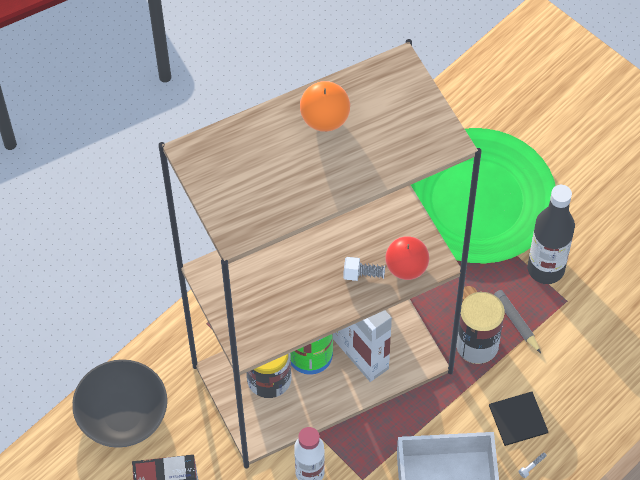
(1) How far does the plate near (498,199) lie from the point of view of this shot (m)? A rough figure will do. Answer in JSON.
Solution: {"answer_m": 3.0}
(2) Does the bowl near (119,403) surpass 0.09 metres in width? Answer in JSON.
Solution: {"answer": true}
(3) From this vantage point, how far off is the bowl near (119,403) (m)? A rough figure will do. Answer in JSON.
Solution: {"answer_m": 2.9}
